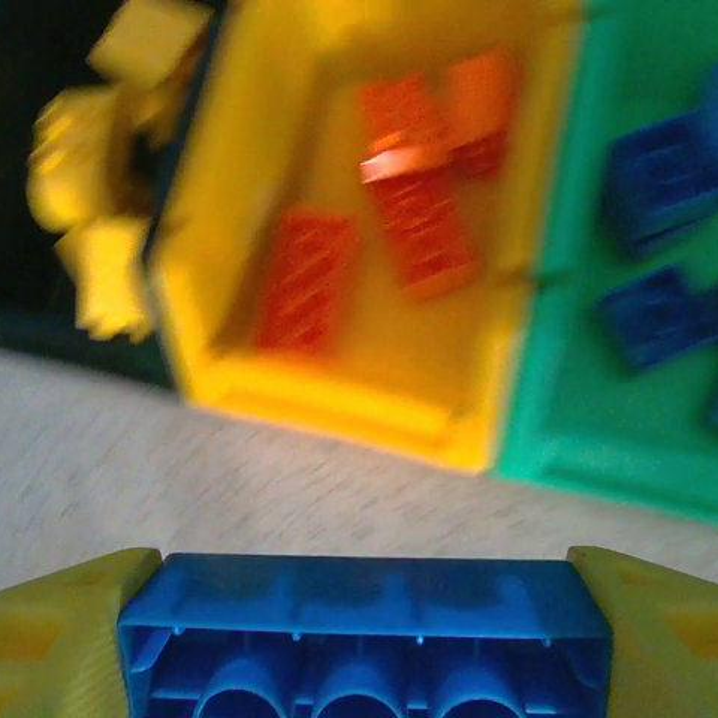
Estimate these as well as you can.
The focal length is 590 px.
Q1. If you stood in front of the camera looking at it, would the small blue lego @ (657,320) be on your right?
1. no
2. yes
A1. 1.

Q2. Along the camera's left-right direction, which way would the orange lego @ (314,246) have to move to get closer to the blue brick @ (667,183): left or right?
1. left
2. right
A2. 2.

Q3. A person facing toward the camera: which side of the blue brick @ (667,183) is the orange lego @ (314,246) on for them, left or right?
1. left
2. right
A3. 2.

